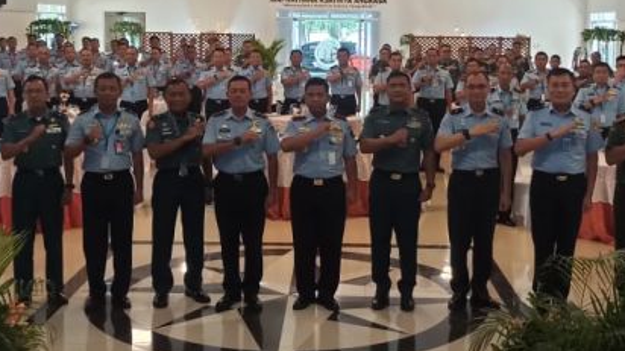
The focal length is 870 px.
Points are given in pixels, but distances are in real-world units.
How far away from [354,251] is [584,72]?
454 centimetres

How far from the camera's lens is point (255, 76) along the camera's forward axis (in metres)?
10.9

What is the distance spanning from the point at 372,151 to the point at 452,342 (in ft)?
4.03

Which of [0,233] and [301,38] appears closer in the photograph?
[0,233]

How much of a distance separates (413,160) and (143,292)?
2112mm

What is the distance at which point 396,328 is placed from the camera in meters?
5.31

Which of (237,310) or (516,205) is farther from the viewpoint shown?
(516,205)

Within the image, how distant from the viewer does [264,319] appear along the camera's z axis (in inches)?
216

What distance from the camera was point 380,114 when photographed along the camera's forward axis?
545 cm

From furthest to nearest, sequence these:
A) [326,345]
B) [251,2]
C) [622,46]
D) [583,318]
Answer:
[251,2] → [622,46] → [326,345] → [583,318]

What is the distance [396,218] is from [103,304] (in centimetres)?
198

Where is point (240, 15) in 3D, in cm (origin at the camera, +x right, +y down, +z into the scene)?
(-197, -437, 2359)

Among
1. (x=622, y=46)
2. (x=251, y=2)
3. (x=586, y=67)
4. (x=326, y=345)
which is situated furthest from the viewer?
(x=251, y=2)

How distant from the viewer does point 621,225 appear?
5091 mm

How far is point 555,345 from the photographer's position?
3.77 meters

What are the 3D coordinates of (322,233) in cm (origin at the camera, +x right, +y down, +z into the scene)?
(6, 36, 545)

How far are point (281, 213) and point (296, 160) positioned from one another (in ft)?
9.92

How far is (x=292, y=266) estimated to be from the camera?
678 centimetres

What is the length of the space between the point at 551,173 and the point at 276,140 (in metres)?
1.72

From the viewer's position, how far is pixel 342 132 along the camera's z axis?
546 centimetres

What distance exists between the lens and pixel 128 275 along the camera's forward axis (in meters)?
5.70

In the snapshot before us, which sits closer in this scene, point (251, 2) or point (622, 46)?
point (622, 46)

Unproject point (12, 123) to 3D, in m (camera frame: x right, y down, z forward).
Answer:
(-1.88, -0.33, 5.46)
